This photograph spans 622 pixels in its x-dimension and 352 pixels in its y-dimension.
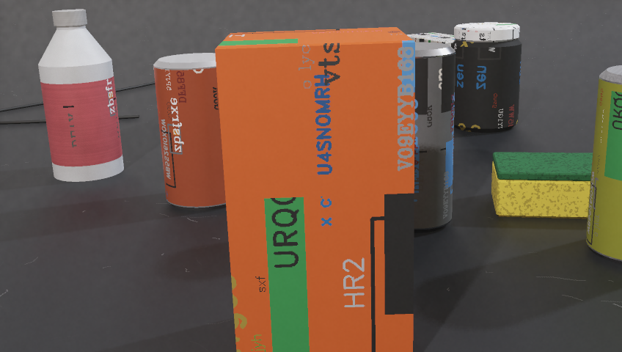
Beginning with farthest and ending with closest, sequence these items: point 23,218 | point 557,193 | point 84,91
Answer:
point 84,91, point 23,218, point 557,193

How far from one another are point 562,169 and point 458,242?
107mm

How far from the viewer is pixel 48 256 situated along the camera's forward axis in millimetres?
521

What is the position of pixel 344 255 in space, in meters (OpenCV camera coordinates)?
(0.016, 0.038, 0.348)

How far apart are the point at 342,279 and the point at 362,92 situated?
0.091 metres

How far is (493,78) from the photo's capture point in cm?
80.2

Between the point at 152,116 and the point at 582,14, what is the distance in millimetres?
1647

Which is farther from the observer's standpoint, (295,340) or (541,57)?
(541,57)

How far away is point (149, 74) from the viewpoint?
133.5 centimetres

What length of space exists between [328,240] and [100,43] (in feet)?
5.447

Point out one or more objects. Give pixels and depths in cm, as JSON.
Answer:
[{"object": "can", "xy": [190, 130], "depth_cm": 58.0}, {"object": "bottle", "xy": [80, 103], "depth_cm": 67.5}]

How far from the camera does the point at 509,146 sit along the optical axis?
766mm

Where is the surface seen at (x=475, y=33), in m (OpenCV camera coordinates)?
(0.179, -0.155, 0.796)

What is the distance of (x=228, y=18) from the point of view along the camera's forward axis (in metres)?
2.492

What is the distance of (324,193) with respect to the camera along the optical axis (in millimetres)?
339

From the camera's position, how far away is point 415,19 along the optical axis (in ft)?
7.297

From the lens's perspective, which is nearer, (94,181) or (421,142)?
(421,142)

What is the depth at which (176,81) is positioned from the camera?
1.871 feet
